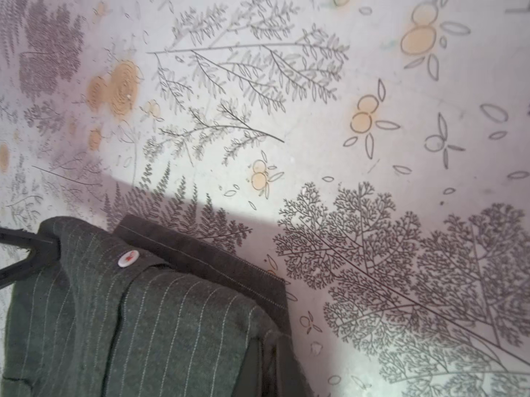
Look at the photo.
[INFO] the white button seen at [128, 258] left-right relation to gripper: left
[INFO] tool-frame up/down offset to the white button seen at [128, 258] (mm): up: 7
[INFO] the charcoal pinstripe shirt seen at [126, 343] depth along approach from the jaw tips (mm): 22
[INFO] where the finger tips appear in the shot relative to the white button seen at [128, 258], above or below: below
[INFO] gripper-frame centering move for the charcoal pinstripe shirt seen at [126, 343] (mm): left: 71, then down: 23
